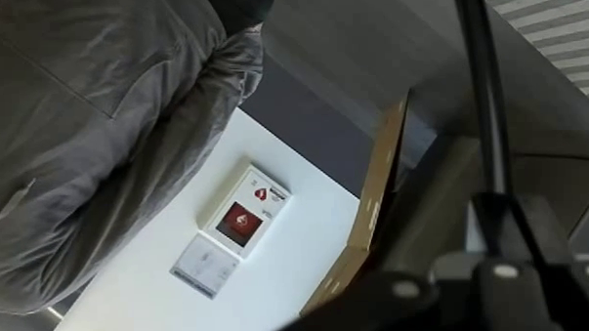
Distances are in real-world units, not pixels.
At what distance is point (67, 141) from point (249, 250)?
4.03 meters

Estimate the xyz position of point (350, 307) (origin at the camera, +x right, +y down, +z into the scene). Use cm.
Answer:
(0.9, 2.3, 11.5)

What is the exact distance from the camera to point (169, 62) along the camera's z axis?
114.5 cm

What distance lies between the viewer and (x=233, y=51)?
1224mm

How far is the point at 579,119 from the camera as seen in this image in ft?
9.23

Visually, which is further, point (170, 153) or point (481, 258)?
point (170, 153)

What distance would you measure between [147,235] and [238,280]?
2.274 feet

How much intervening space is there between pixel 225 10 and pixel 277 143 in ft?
13.07

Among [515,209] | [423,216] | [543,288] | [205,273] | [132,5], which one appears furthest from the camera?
[205,273]

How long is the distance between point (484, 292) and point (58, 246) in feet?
3.84

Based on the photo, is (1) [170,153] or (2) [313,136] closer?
(1) [170,153]

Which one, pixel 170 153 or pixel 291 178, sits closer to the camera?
pixel 170 153

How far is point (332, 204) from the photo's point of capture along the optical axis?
5157 millimetres

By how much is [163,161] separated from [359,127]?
4.01 metres

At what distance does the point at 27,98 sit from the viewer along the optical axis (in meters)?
1.09

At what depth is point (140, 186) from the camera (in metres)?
1.21

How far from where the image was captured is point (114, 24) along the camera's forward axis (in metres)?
1.10

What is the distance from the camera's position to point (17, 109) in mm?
1094

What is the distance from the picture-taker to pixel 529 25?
243.4cm

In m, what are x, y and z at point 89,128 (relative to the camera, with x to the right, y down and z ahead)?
(-0.303, -0.056, 1.122)

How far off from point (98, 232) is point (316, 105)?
13.034ft

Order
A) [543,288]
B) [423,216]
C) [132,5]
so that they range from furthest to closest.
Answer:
[423,216]
[132,5]
[543,288]

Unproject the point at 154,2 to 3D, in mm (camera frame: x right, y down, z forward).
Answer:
(-206, -245, 1112)
